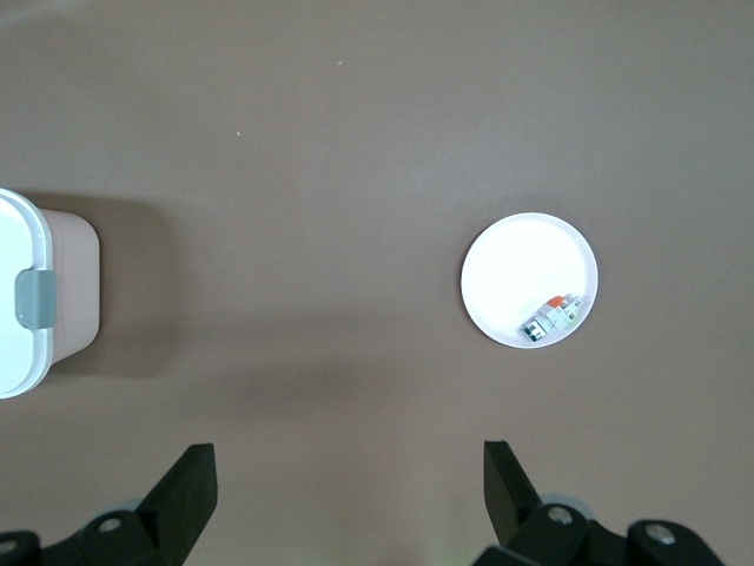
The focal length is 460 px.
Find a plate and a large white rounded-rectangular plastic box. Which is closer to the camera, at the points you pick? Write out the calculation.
Plate: at (530, 258), depth ≈ 62.9 cm
Large white rounded-rectangular plastic box: at (48, 247), depth ≈ 49.9 cm
Comparison: 49.9 < 62.9
Answer: large white rounded-rectangular plastic box
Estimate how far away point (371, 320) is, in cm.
64.6
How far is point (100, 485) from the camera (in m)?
0.683
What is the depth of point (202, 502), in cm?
13.8
